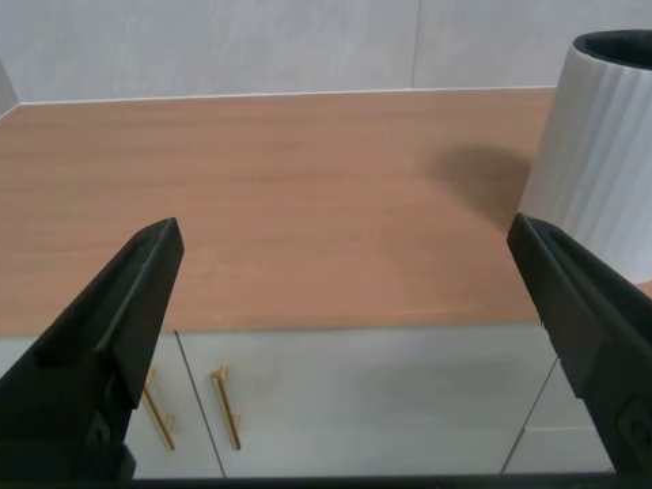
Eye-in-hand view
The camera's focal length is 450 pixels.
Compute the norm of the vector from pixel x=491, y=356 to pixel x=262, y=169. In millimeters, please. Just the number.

388

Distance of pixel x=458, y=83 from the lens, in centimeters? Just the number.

88.7

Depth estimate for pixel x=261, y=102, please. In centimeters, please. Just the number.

85.1

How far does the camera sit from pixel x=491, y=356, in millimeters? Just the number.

474

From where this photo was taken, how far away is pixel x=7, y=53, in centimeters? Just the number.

80.6

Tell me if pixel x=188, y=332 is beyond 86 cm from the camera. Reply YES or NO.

NO.

